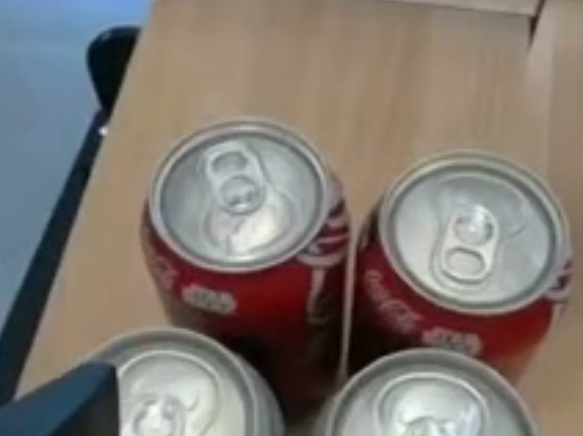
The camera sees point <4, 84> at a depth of 164 centimetres.
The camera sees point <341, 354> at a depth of 31 centimetres.
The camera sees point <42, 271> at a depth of 143 centimetres.
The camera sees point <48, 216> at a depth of 148 centimetres.
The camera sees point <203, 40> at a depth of 45 centimetres.
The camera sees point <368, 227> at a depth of 26 centimetres.
